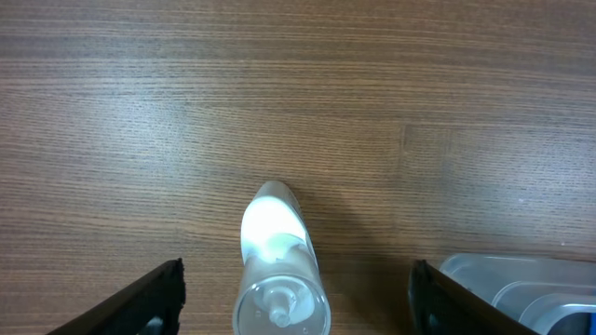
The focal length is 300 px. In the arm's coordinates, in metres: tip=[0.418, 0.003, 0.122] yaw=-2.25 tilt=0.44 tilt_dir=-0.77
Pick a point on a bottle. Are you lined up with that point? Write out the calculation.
Bottle: pixel (280, 271)
Spot straight below the gripper: (295, 274)
Error right in the image ≈ -0.005 m
Error up in the image ≈ 0.001 m
Image right, in the arm's axes = (cos(yaw), sin(yaw)) = (cos(-2.25), sin(-2.25)) = (-0.628, -0.778)
Image up, in the arm's axes = (-sin(yaw), cos(yaw)) = (0.778, -0.628)
Move = error right · image right + error up · image up = -0.005 · (-0.628, -0.778) + 0.001 · (0.778, -0.628) = (0.004, 0.003) m
Goal = tip + move = (0.418, 0.003) + (0.004, 0.003) = (0.422, 0.006) m
Distance to move = √(0.004² + 0.003²) = 0.005 m
Lined up (within 0.02 m)? 0.005 < 0.02, so yes
